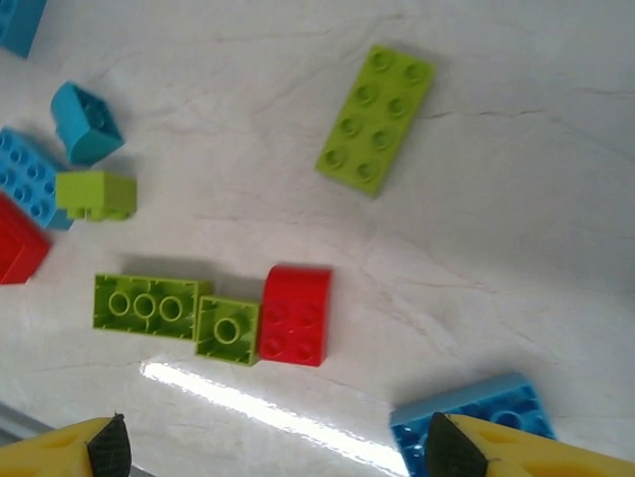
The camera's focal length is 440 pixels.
[INFO] gap fingertips the red block near <295, 315>: 0.126 m
[INFO] the long green brick near <153, 306> left-right relation to gripper: left
[INFO] the small green brick near <229, 329> horizontal side vs hand: left
[INFO] jaw tips to the long green brick near <153, 306> forward along the approach axis: 0.136 m
